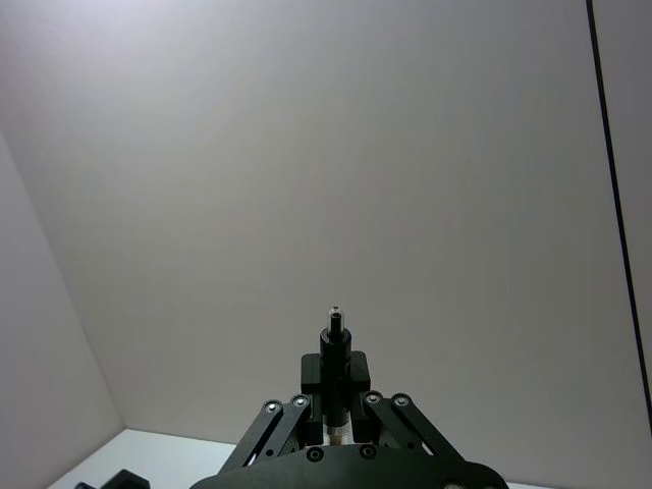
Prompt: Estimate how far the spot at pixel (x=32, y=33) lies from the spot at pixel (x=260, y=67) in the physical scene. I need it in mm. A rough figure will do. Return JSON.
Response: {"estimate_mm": 481}

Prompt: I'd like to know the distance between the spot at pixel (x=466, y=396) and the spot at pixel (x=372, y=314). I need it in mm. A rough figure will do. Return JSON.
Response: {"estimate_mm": 176}

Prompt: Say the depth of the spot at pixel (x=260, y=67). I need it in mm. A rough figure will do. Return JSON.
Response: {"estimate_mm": 555}

